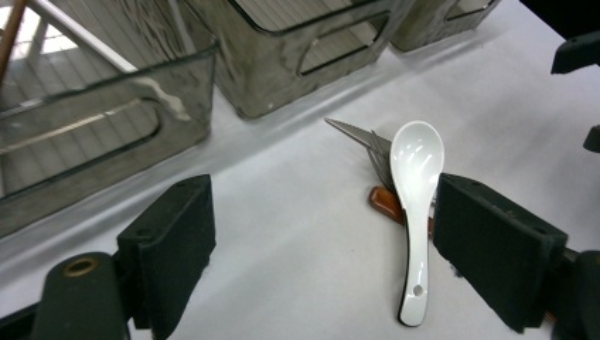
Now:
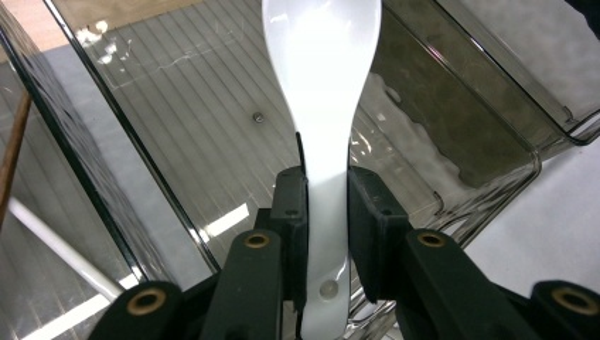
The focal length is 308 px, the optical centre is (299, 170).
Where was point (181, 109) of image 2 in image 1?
out of view
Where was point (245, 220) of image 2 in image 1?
hidden
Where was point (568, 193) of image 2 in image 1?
[472, 68]
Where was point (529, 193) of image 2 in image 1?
[444, 64]
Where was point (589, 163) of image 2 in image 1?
[488, 55]
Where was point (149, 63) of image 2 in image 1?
out of view
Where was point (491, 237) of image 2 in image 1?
[413, 83]
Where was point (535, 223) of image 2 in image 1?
[447, 81]
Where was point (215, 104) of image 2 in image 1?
out of view
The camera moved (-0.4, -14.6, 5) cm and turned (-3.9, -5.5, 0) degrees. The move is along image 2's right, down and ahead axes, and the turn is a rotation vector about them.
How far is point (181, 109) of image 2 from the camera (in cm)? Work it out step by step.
Same point in image 1: out of view, so can't triangulate
Depth by eye ≈ 20.8 cm
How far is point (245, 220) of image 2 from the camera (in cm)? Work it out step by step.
Same point in image 1: hidden, so can't triangulate
Depth by eye ≈ 18.6 cm
